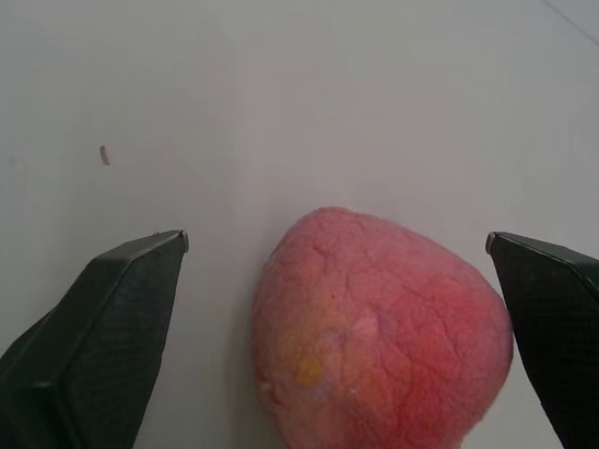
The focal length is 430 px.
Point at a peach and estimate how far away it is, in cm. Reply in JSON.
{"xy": [382, 334], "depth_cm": 7.5}
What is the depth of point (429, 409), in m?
0.072
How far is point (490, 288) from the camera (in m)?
0.083
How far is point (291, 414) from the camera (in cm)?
7.7
